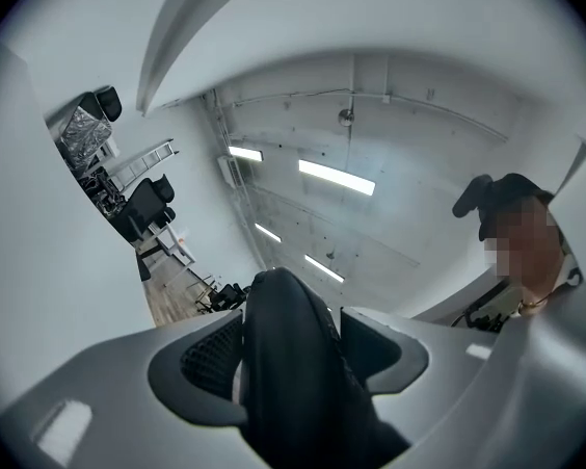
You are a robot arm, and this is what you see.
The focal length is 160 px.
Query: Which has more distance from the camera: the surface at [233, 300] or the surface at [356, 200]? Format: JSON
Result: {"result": "surface at [233, 300]"}
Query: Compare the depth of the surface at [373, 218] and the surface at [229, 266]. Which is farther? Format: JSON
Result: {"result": "surface at [229, 266]"}
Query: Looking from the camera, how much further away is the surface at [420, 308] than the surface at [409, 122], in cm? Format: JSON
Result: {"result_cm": 172}
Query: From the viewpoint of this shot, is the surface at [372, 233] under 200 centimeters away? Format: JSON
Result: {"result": false}
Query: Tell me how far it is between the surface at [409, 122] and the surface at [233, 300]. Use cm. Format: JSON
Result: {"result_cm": 453}
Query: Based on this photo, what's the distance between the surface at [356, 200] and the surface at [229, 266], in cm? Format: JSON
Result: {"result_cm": 596}
